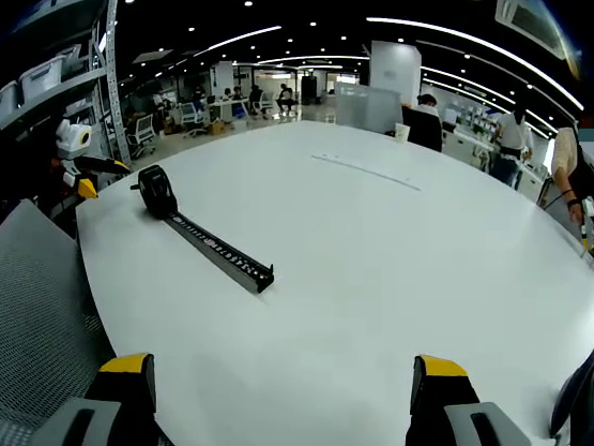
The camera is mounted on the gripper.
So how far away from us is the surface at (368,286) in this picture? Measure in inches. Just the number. 9.3
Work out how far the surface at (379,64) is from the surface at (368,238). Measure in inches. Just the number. 199.1
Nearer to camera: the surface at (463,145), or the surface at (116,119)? surface at (116,119)
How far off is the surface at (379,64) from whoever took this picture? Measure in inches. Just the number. 145.4
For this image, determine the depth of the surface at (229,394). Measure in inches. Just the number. 5.3
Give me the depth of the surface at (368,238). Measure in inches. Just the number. 12.2
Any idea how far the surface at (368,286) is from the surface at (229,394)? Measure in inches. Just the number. 7.0
